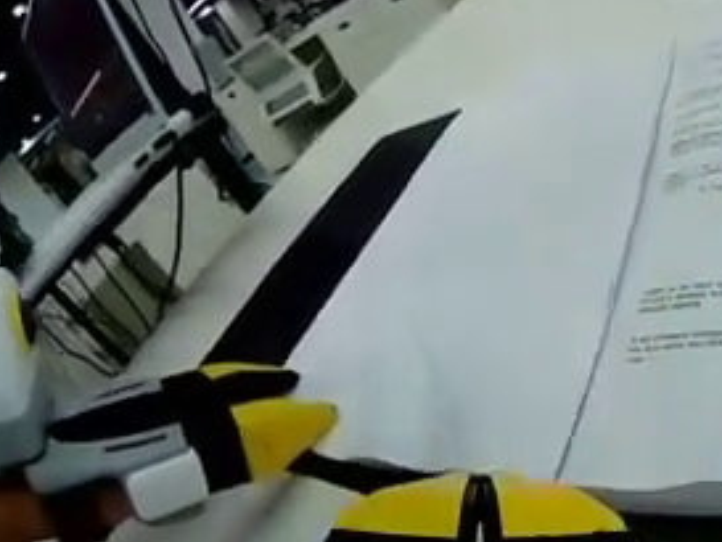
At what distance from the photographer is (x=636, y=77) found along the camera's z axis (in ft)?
0.94

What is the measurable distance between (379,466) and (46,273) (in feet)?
1.17

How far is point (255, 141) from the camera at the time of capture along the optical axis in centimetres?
355.4

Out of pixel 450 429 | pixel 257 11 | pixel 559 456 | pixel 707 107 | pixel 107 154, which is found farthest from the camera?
pixel 257 11

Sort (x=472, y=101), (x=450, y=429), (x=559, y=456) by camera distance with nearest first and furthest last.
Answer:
(x=559, y=456) → (x=450, y=429) → (x=472, y=101)

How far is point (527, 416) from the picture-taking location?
0.540ft

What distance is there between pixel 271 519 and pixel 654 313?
0.561 feet

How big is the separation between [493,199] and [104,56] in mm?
413

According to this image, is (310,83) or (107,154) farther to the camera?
(310,83)

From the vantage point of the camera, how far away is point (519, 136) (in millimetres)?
330

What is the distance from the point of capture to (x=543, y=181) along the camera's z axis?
0.877 ft

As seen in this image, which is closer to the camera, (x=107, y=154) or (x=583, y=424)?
(x=583, y=424)

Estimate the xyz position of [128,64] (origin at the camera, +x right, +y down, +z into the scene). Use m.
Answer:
(-0.216, -0.178, 0.449)

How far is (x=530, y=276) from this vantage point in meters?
0.22

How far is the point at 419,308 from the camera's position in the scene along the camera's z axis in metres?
0.25

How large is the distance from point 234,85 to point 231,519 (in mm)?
3461

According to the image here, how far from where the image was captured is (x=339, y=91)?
318.4 cm

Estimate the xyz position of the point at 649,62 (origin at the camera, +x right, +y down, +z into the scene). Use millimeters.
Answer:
(173, -129, 292)

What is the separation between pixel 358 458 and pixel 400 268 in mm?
119

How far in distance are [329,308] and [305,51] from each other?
10.212 ft

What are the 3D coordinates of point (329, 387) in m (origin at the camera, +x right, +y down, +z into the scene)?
(-0.016, 0.053, 0.254)

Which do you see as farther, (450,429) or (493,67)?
(493,67)

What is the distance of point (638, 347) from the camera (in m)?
0.15
